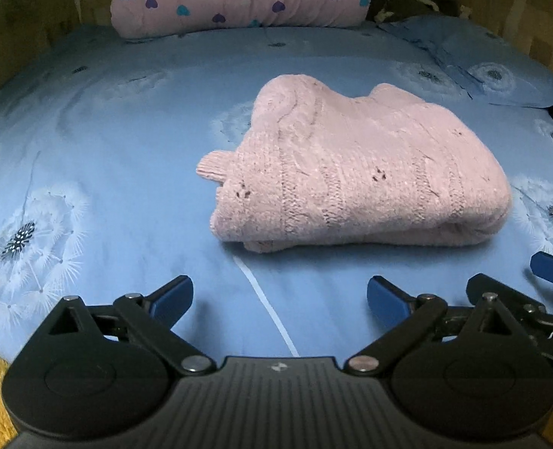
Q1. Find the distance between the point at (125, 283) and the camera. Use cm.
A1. 18.6 centimetres

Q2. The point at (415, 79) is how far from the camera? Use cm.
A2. 43.8 centimetres

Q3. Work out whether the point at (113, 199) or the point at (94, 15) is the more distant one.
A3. The point at (94, 15)

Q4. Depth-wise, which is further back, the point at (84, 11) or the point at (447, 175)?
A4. The point at (84, 11)

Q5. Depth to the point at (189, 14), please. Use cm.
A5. 65.8 centimetres

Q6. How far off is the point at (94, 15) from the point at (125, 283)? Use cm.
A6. 169.4 centimetres

